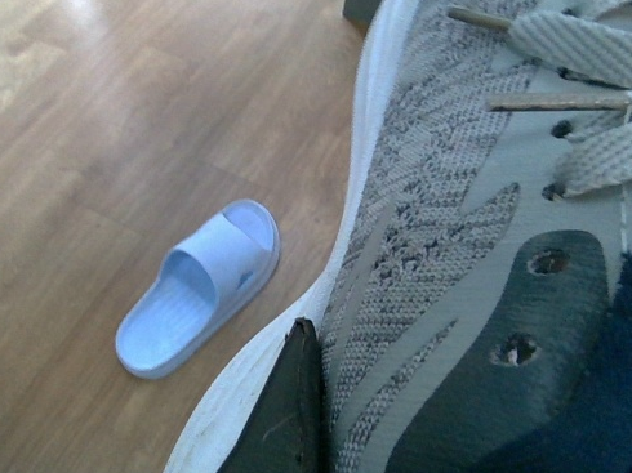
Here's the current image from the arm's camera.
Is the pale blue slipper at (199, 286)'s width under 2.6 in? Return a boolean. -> False
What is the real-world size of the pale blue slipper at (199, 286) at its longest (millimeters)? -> Approximately 234 mm.
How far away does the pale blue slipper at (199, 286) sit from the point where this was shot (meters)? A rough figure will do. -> Approximately 0.59 m.
